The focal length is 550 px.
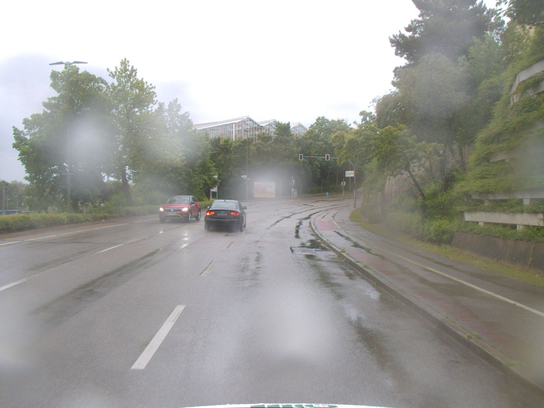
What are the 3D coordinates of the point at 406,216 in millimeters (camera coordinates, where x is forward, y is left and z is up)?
(23338, -5698, -502)

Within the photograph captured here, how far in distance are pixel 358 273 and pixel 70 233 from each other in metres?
13.8

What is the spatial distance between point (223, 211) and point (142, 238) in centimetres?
530

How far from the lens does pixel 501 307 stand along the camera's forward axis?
737 cm

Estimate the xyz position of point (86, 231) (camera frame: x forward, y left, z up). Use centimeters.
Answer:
(2292, 776, -109)

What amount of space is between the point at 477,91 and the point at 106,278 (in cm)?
2185

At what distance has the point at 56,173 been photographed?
29.8 m

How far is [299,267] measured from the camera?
12.4 metres

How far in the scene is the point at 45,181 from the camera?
30.7m

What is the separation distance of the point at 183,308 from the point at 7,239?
13.0m

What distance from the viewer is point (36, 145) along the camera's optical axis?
28.7 meters

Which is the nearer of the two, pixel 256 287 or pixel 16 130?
pixel 256 287

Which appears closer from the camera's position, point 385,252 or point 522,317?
point 522,317

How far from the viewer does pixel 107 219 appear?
31215mm

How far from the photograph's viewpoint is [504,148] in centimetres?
1491

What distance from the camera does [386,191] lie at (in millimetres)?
35432

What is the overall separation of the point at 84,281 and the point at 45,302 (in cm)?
162

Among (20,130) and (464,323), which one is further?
(20,130)

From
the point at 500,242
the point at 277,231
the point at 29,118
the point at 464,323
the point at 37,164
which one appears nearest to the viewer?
the point at 464,323

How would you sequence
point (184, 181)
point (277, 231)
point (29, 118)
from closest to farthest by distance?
point (277, 231)
point (29, 118)
point (184, 181)

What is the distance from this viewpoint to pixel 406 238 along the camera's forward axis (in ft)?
65.3

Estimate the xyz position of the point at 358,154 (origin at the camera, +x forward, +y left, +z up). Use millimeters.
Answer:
(22334, -3501, 1924)

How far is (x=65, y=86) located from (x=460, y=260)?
25.3m
